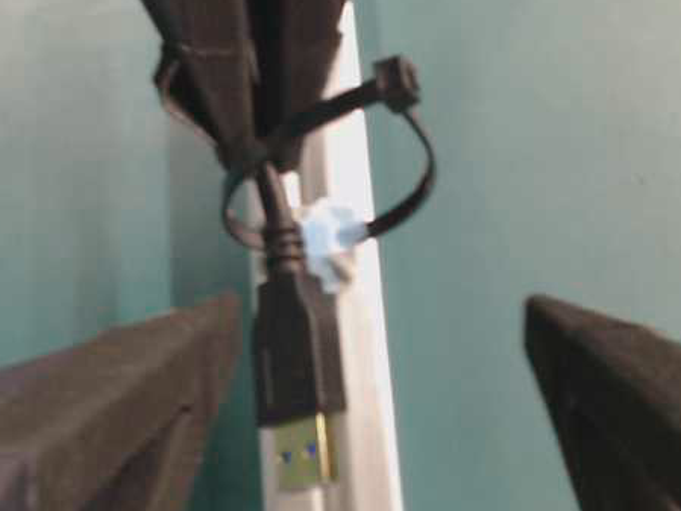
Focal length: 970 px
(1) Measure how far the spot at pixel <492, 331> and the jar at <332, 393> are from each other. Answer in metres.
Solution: This photo doesn't show any jar.
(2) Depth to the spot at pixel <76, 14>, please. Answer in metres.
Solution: The photo places the spot at pixel <76, 14> at a depth of 0.275 m.
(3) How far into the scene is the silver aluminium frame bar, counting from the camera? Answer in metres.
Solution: The camera is separated from the silver aluminium frame bar by 0.208 m.
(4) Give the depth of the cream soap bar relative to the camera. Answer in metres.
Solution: I can't see the cream soap bar here.
